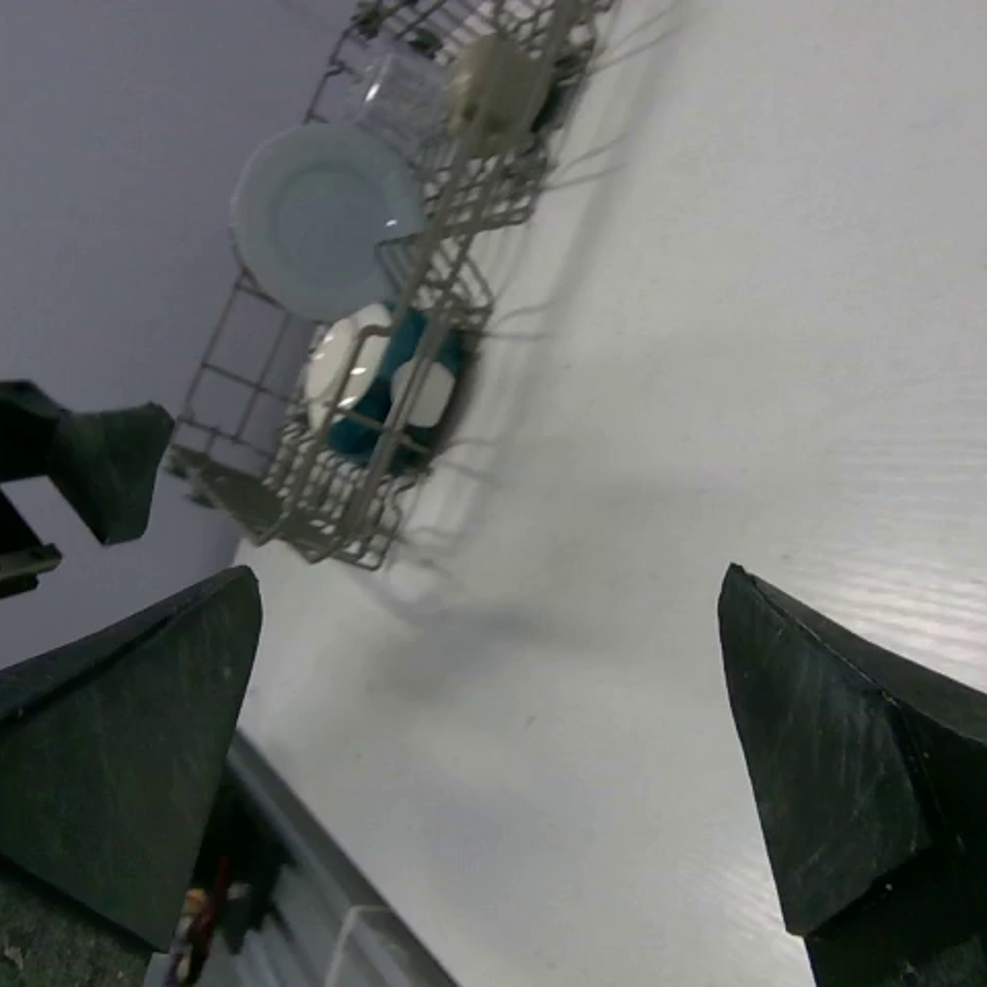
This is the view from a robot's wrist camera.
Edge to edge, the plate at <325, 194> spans 0.107 m.
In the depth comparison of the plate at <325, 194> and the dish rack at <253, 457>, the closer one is the plate.
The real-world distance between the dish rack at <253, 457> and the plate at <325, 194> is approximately 0.323 m.
